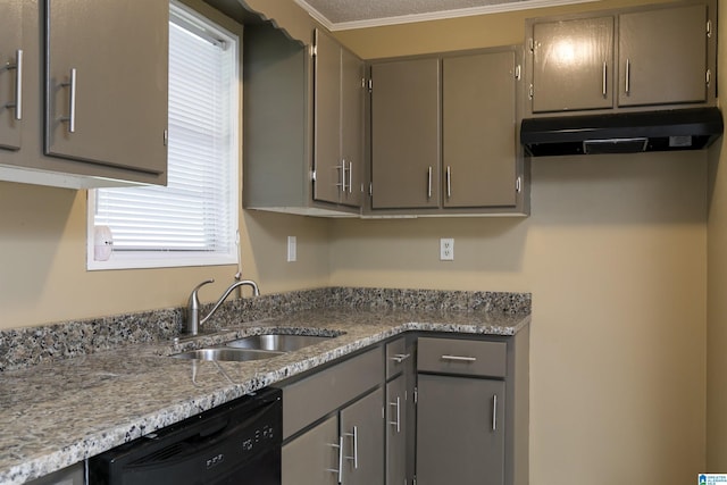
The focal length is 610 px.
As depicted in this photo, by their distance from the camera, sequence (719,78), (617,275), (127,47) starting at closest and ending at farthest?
(127,47) → (719,78) → (617,275)

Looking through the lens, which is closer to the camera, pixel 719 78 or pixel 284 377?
pixel 284 377

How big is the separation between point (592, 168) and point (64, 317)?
92.5 inches

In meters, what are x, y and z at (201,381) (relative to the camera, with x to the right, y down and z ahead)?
(-0.39, 0.33, 1.47)

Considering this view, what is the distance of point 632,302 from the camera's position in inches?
114

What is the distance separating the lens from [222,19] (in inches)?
99.5

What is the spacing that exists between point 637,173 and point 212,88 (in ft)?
6.44

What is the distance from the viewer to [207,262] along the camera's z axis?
245 centimetres

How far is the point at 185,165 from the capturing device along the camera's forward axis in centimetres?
240

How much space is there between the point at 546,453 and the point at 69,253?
238 centimetres

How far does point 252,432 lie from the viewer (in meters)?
1.50

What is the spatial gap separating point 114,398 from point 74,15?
0.87 meters

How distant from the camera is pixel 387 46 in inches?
131

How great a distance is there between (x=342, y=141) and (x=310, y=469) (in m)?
1.51

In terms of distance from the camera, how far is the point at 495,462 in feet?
8.51

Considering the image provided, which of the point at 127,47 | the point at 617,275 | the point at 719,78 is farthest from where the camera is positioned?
the point at 617,275

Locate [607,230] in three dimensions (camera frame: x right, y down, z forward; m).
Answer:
(1.16, -0.06, 2.93)

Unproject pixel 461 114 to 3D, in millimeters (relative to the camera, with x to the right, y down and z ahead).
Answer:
(462, -604, 2889)

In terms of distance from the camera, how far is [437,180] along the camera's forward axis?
2.93m

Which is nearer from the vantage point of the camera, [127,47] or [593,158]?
[127,47]

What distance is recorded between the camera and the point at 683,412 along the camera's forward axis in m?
2.80

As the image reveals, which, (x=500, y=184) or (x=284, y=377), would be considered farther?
(x=500, y=184)

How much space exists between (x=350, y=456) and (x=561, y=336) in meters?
1.35
